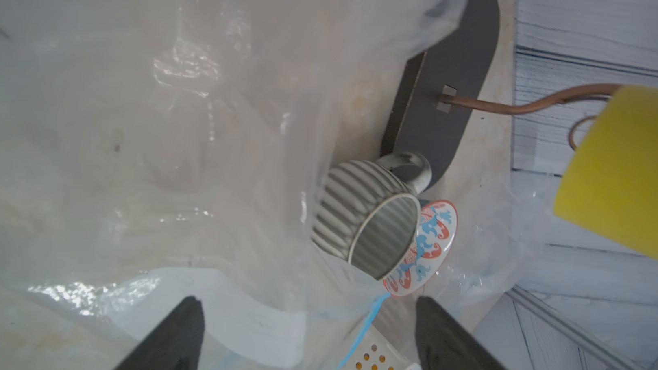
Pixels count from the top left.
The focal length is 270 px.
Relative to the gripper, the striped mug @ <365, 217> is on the right.
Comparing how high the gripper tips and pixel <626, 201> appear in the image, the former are lower.
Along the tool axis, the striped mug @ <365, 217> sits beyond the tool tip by 0.10 m.
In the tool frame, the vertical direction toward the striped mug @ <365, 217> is down.
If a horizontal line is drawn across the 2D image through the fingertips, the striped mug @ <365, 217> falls above it.
